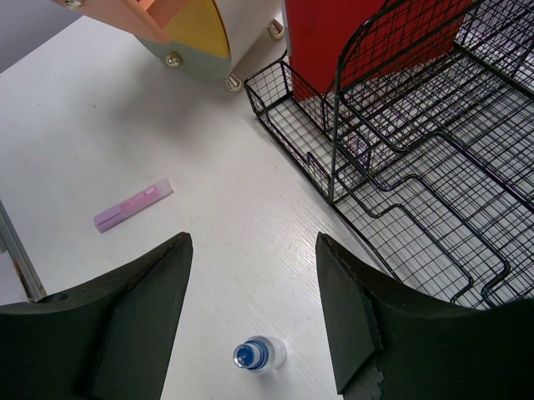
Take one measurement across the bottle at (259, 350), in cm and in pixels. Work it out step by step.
Real size ≈ 2.9 cm
Edge pixels: (259, 336), (259, 373)
Size in the image = 373 − 336 = 37 px
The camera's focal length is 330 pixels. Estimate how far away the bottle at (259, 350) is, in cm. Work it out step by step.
Distance from the camera = focal length × real size / size in the image = 330 × 2.9 / 37 = 25.9 cm
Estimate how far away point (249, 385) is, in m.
0.349
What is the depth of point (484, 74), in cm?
44.9
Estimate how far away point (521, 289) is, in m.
0.336
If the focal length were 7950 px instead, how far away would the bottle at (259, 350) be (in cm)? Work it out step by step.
Distance from the camera = focal length × real size / size in the image = 7950 × 2.9 / 37 = 623.1 cm
